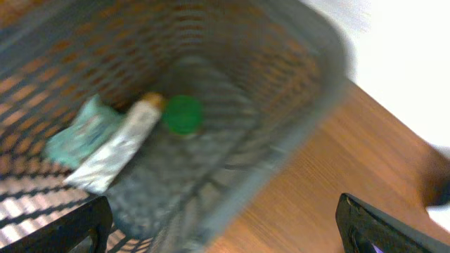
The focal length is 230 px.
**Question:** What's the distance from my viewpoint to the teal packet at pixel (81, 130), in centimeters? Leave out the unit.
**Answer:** 38.1

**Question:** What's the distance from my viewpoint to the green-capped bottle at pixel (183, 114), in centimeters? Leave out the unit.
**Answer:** 39.6

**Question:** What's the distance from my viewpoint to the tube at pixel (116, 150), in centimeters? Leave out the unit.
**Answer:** 40.1

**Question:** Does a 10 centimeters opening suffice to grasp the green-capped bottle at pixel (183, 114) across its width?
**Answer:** yes

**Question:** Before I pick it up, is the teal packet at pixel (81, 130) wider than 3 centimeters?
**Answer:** yes

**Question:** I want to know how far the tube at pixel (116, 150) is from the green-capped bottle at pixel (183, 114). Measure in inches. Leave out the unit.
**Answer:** 5.4

